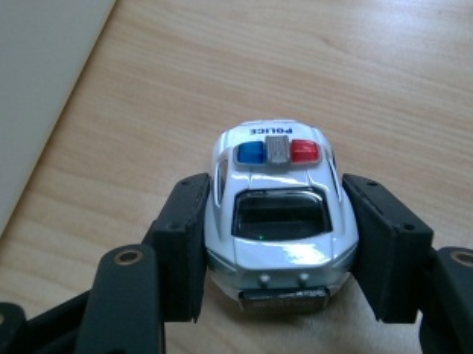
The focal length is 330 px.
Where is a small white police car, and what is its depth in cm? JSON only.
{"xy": [279, 218], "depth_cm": 7.8}
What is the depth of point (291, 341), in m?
0.10
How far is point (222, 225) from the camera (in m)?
0.08
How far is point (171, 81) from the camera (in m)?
0.15
